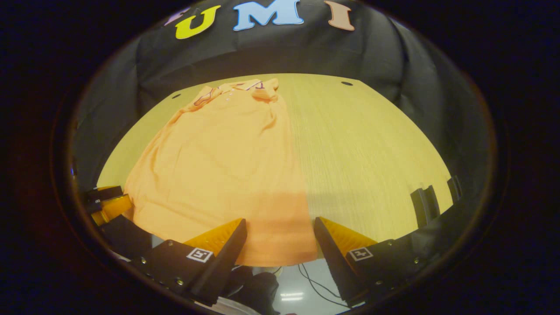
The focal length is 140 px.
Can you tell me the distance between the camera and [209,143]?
23.7 centimetres

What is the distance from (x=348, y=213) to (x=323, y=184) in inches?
2.25

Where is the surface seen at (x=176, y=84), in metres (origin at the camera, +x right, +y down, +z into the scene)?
(-0.664, -0.552, 0.559)

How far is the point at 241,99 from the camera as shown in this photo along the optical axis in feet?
1.162

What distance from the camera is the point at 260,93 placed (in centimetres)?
31.4

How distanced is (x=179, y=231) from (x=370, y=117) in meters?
0.475

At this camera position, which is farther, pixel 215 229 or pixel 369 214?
pixel 369 214

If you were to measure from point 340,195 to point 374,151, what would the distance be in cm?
13.1

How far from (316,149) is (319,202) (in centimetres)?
10.1

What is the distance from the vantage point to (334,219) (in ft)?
0.486

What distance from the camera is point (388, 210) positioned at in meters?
0.146

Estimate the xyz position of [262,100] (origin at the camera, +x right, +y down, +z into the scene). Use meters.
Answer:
(-0.048, -0.180, 0.331)

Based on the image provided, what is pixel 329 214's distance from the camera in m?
0.153

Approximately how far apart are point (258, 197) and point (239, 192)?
0.027 meters

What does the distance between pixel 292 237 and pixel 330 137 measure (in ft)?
0.653

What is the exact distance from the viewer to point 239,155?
217 mm

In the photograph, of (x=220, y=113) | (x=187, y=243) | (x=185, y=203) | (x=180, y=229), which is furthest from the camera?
(x=220, y=113)

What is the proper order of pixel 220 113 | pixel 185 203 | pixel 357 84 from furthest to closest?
pixel 357 84 → pixel 220 113 → pixel 185 203

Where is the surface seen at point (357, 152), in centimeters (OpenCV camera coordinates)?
(13.4, -1.7, 21.7)

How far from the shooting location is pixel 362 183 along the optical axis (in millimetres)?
178

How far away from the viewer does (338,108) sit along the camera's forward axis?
314 mm

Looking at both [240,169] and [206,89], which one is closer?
[240,169]

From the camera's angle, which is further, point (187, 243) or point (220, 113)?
point (220, 113)
